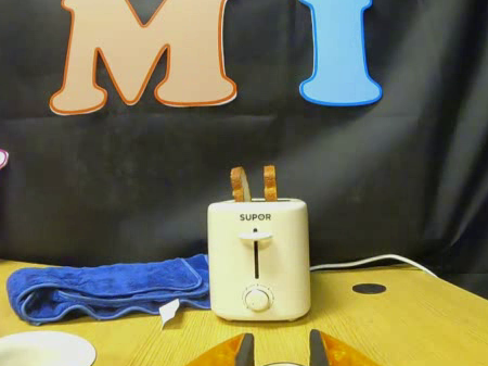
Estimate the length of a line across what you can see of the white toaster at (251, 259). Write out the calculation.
Real span: about 12.8 cm
Edge pixels: (208, 259), (308, 259)
Span in pixels = 308 - 208 = 100 px
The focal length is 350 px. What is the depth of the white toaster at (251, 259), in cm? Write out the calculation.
Distance from the camera = focal length * real span / span in pixels = 350 * 12.8 / 100 = 44.8 cm
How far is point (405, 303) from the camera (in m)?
0.466
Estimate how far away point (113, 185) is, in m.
0.662
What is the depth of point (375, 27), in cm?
65.8
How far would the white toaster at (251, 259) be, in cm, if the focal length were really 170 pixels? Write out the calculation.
Distance from the camera = focal length * real span / span in pixels = 170 * 12.8 / 100 = 21.8 cm
